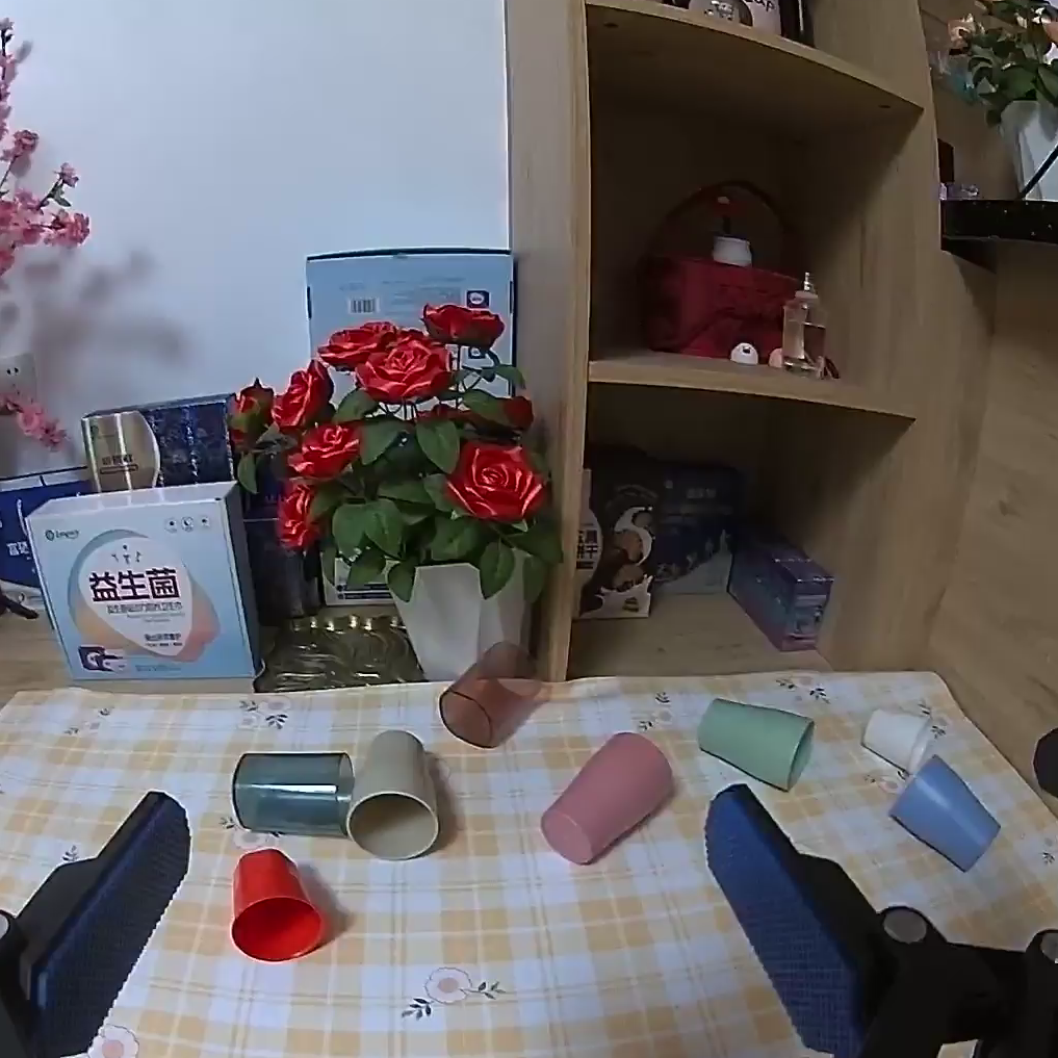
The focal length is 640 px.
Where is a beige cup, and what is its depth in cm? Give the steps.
Location: (392, 811)
Opposite edges: (353, 795), (435, 795)
Size in the image = 435 - 353 = 82 px
Actual size ≈ 6.4 cm
Depth = focal length · actual size / size in the image = 640 · 6.4 / 82 = 50.0 cm
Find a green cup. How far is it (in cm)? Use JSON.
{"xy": [768, 742], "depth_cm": 53.5}
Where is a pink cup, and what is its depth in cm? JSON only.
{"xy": [623, 783], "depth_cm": 49.2}
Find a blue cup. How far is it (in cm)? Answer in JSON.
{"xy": [935, 807], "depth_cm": 43.5}
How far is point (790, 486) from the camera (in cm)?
87.2
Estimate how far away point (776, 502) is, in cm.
91.5
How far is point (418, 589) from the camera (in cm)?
65.4
